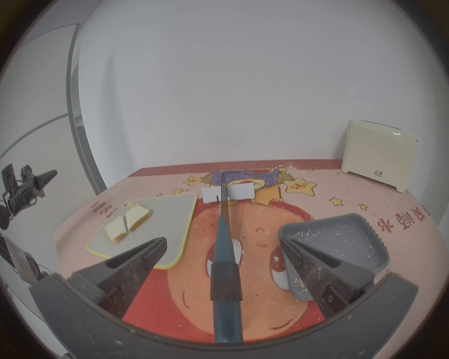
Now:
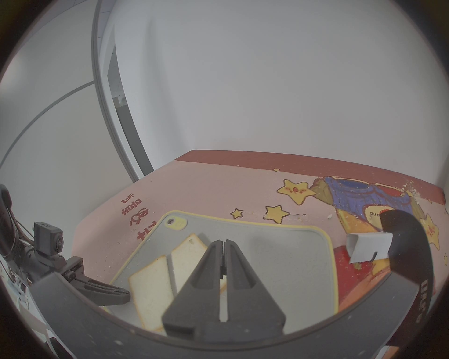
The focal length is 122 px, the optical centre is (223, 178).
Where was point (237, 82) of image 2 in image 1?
[166, 119]
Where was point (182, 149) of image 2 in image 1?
[133, 168]
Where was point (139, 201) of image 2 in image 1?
[104, 203]
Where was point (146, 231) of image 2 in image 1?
[112, 213]
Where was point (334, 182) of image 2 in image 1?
[218, 173]
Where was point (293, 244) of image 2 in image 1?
[179, 199]
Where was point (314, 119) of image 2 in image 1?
[211, 139]
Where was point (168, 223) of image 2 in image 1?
[124, 205]
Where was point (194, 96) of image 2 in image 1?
[140, 127]
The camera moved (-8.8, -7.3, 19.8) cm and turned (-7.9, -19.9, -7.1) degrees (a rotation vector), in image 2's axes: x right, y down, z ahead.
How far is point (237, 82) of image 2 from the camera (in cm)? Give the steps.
Match in image 1: (166, 119)
Lens distortion: too large to triangulate
Depth by eye ~ 30.2 cm
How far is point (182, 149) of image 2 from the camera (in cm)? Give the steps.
Match in image 1: (133, 168)
Lens distortion: too large to triangulate
Depth by eye ~ 66.5 cm
